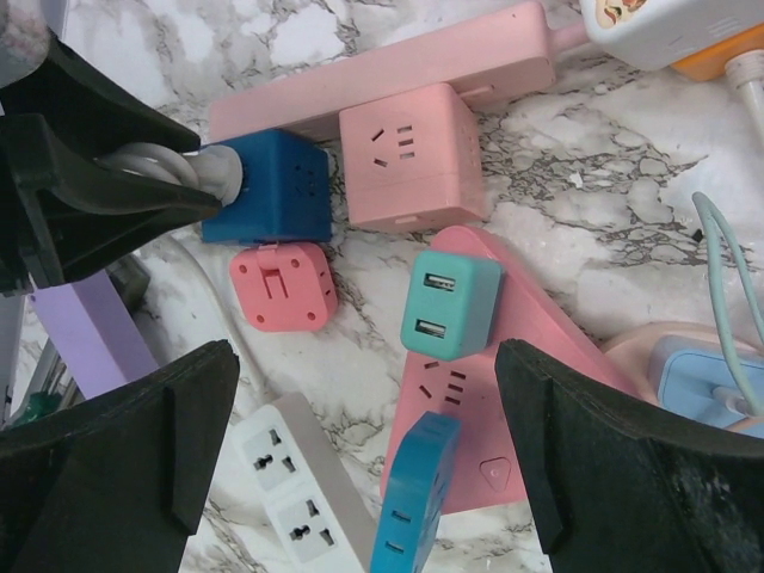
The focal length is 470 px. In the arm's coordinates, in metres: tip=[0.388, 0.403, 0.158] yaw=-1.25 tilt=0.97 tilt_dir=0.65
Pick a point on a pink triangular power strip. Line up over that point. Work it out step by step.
Pink triangular power strip: pixel (530, 291)
Going straight down, the gripper lands at: (411, 340)
Error right in the picture ≈ 0.040 m
Error up in the picture ≈ 0.018 m
Picture right, in the arm's axes = (cos(yaw), sin(yaw)) = (cos(-1.25), sin(-1.25)) = (0.315, -0.949)
Picture up, in the arm's axes = (-sin(yaw), cos(yaw)) = (0.949, 0.315)
Move = error right · picture right + error up · picture up = 0.040 · (0.315, -0.949) + 0.018 · (0.949, 0.315) = (0.030, -0.032) m
New position = tip + move = (0.388, 0.403) + (0.030, -0.032) = (0.418, 0.371) m
Distance to move = √(0.030² + (-0.032)²) = 0.044 m
Lined up already (within 0.02 m)? 0.044 ≥ 0.02, so no
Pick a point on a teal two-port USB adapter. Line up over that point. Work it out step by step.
Teal two-port USB adapter: pixel (448, 303)
Going straight down, the gripper lands at: (411, 340)
Error right in the picture ≈ 0.016 m
Error up in the picture ≈ 0.015 m
Picture right, in the arm's axes = (cos(yaw), sin(yaw)) = (cos(-1.25), sin(-1.25)) = (0.315, -0.949)
Picture up, in the arm's axes = (-sin(yaw), cos(yaw)) = (0.949, 0.315)
Move = error right · picture right + error up · picture up = 0.016 · (0.315, -0.949) + 0.015 · (0.949, 0.315) = (0.019, -0.010) m
New position = tip + move = (0.388, 0.403) + (0.019, -0.010) = (0.407, 0.393) m
Distance to move = √(0.019² + (-0.010)²) = 0.021 m
Lined up already (within 0.02 m)? 0.021 ≥ 0.02, so no
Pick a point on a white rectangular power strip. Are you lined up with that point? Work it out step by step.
White rectangular power strip: pixel (299, 491)
Going straight down, the gripper lands at: (411, 340)
Error right in the picture ≈ -0.106 m
Error up in the picture ≈ -0.104 m
Picture right, in the arm's axes = (cos(yaw), sin(yaw)) = (cos(-1.25), sin(-1.25)) = (0.315, -0.949)
Picture up, in the arm's axes = (-sin(yaw), cos(yaw)) = (0.949, 0.315)
Move = error right · picture right + error up · picture up = -0.106 · (0.315, -0.949) + (-0.104) · (0.949, 0.315) = (-0.132, 0.068) m
New position = tip + move = (0.388, 0.403) + (-0.132, 0.068) = (0.256, 0.471) m
Distance to move = √((-0.132)² + 0.068²) = 0.148 m
Lined up (within 0.02 m)? 0.148 ≥ 0.02, so no
